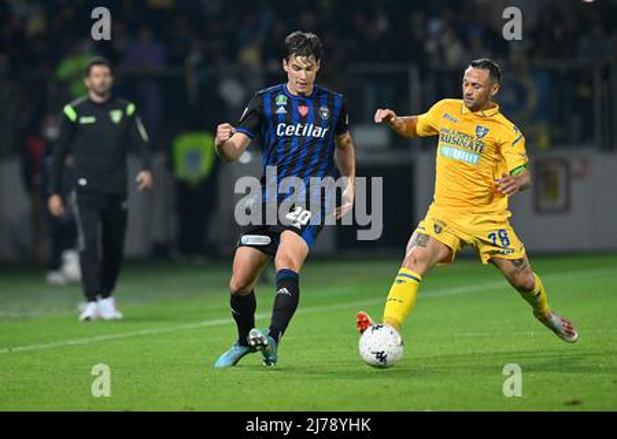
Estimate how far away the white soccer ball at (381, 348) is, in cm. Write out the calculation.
Endpoints: (357, 345), (404, 345)
Physical size ≈ 30.1 cm
Size in the image = 404 - 357 = 47 px
Focal length ≈ 1550 px
Distance = focal length · physical size / size in the image = 1550 · 30.1 / 47 = 992.7 cm
